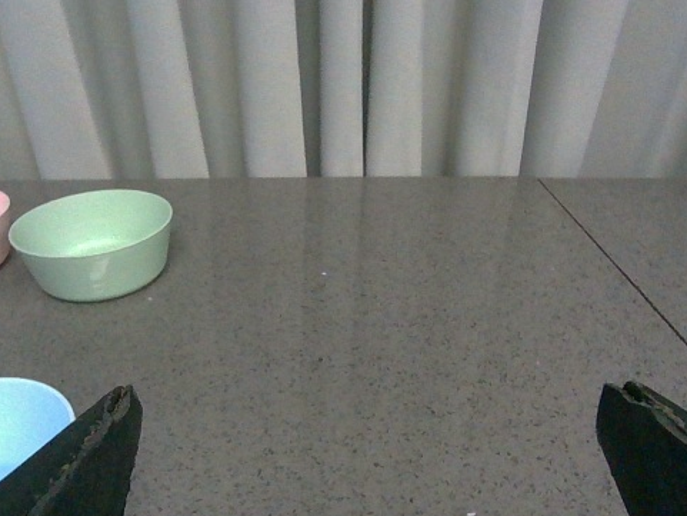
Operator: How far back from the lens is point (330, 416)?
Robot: around 30.5 cm
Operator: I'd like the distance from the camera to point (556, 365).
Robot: around 34.9 cm
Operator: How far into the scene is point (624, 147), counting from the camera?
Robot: around 65.0 cm
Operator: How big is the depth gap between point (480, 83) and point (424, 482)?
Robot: around 31.5 cm
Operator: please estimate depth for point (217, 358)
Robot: around 34.6 cm
